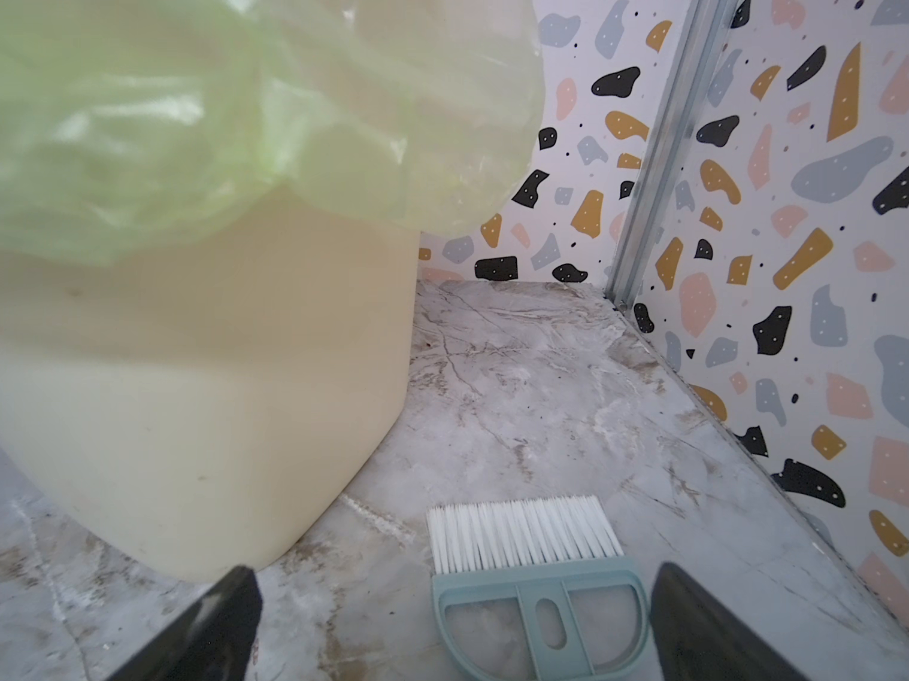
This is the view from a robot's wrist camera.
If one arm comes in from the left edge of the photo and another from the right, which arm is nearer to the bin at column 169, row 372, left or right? left
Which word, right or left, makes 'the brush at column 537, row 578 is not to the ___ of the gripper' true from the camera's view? left
